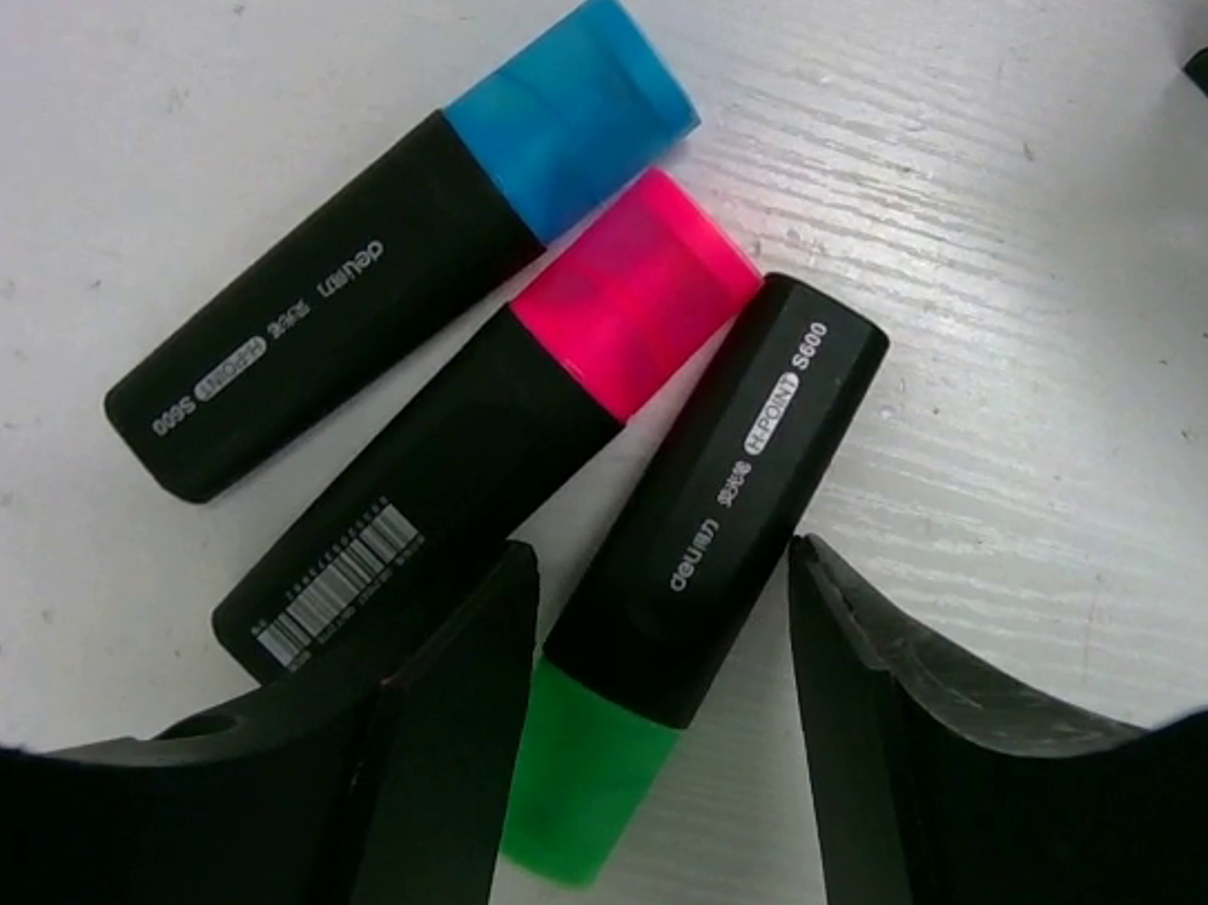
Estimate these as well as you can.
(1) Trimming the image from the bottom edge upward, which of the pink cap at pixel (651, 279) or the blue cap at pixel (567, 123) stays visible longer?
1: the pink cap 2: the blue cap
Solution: 2
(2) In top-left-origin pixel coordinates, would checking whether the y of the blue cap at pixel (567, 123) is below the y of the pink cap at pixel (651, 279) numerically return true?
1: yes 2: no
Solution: 1
